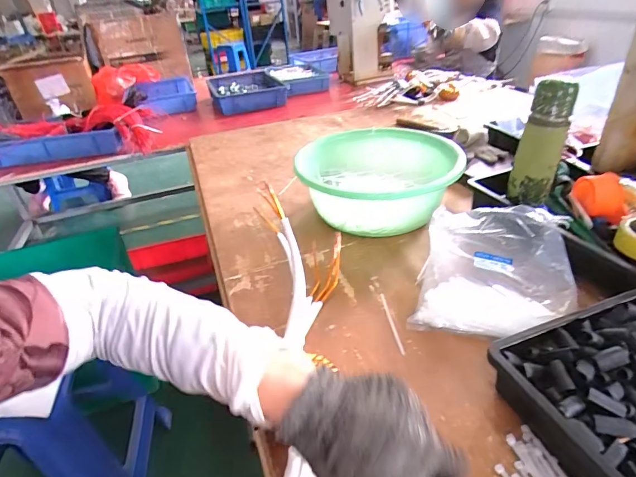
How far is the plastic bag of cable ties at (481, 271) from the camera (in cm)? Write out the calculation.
Edges: (417, 283), (576, 283)
Real size ≈ 23.2 cm
Size in the image = 576 - 417 = 159 px
Focal length ≈ 390 px
Distance = focal length · real size / size in the image = 390 · 23.2 / 159 = 56.9 cm
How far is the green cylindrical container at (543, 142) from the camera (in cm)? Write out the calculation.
Edges: (560, 79), (524, 204)
Real size ≈ 21.7 cm
Size in the image = √((560 - 524)² + (204 - 79)²) = 130 px
Distance = focal length · real size / size in the image = 390 · 21.7 / 130 = 65.1 cm
